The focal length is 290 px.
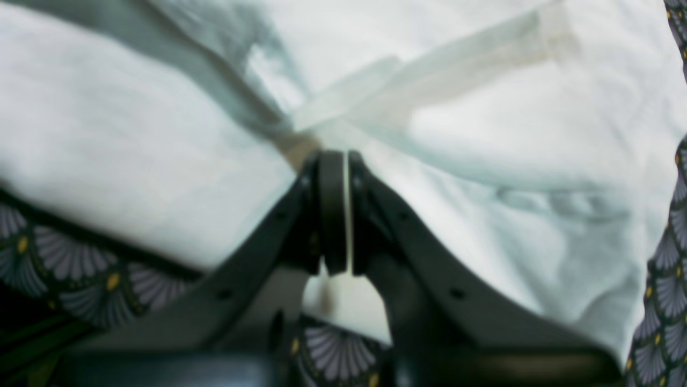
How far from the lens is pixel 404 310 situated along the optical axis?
73 millimetres

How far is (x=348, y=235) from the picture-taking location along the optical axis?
3.97 inches

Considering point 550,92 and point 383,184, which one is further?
point 550,92

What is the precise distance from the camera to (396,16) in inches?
5.63

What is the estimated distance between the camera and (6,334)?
108 mm

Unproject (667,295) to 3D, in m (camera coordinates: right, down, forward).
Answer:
(0.177, 0.056, 0.157)

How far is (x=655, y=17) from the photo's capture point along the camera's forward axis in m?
0.165

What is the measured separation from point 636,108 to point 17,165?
29.2 centimetres

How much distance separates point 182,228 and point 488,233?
5.37 inches

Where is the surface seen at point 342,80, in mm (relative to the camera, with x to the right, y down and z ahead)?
(-1, -52, 134)

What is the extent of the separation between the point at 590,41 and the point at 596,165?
7.1 cm

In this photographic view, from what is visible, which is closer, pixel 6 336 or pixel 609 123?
pixel 6 336

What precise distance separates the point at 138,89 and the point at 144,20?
2.9cm

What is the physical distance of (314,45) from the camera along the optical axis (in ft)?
0.438

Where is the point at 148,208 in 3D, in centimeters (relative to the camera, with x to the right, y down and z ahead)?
(-8.1, 0.6, 12.1)

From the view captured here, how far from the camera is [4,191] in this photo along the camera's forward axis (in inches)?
4.39

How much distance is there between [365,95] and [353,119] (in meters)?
0.013

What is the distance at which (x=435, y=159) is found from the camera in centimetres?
13.6

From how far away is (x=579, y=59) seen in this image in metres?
0.157

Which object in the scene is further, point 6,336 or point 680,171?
point 680,171

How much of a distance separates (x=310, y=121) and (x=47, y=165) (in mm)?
105
